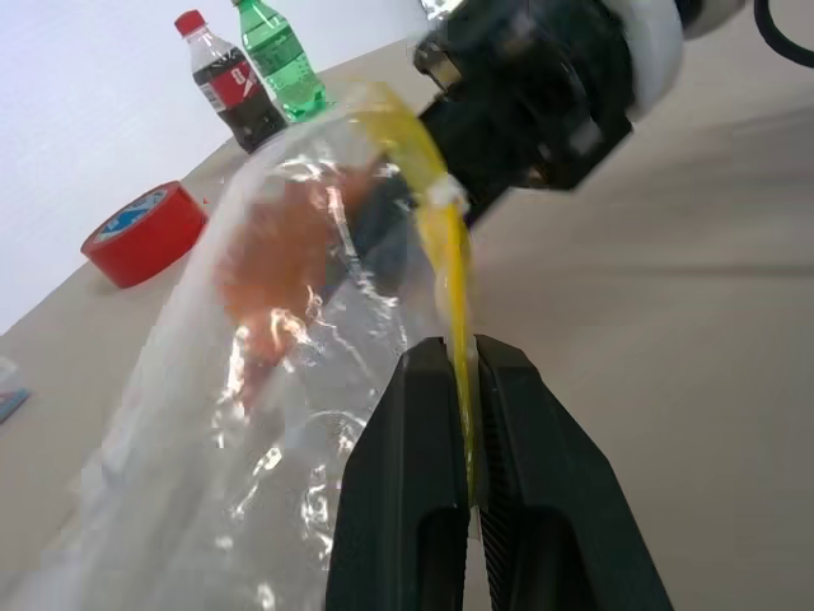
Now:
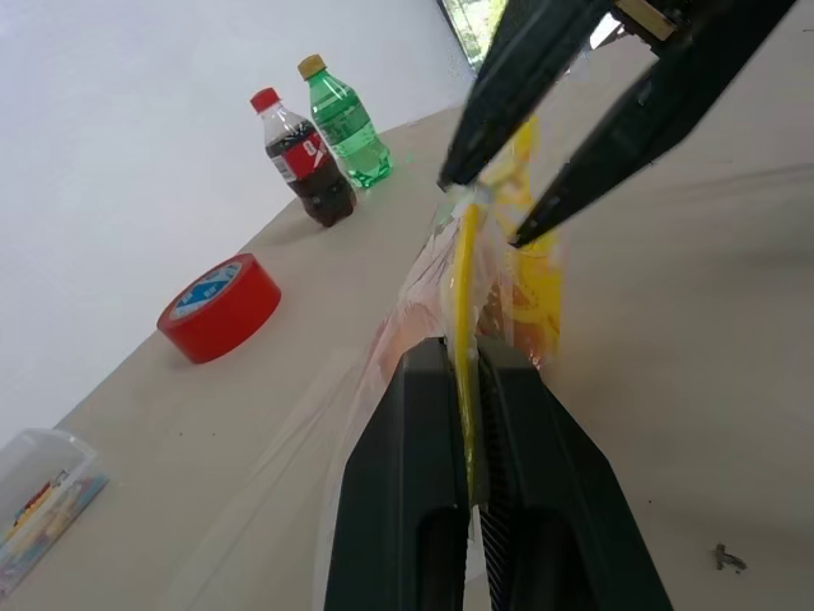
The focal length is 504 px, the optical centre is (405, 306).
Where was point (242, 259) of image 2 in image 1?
[168, 186]
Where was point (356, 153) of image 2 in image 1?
[290, 86]
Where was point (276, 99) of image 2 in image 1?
[202, 23]
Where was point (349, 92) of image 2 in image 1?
[281, 20]
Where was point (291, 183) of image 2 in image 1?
[221, 113]
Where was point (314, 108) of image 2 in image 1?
[245, 36]
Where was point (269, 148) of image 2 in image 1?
[196, 75]
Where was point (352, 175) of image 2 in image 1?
[286, 108]
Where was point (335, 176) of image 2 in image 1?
[265, 106]
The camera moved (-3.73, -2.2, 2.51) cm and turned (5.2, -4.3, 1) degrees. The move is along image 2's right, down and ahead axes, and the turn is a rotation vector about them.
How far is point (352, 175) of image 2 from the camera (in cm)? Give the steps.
In image 1: (286, 108)
Lens distortion: small
Without the rotation = (286, 108) rotated by (-5.2, 4.3, -1) degrees = (325, 163)
Disparity in x = 325 − 352 = -27 px
Pixels from centre = 325 − 405 = -80 px
Depth = (focal length × move right − pixels from centre × move ahead) / disparity = (504 × (-3.73) − (-80) × 2.51) / (-27) = (-1879.92 − (-200.8)) / (-27) = -1679.12 / (-27) = 62.2 cm
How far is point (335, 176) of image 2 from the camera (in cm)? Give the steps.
In image 1: (265, 106)
Lens distortion: small
Without the rotation = (265, 106) rotated by (-5.2, 4.3, -1) degrees = (306, 162)
Disparity in x = 306 − 335 = -29 px
Pixels from centre = 306 − 405 = -99 px
Depth = (focal length × move right − pixels from centre × move ahead) / disparity = (504 × (-3.73) − (-99) × 2.51) / (-29) = (-1879.92 − (-248.49)) / (-29) = -1631.43 / (-29) = 56.3 cm
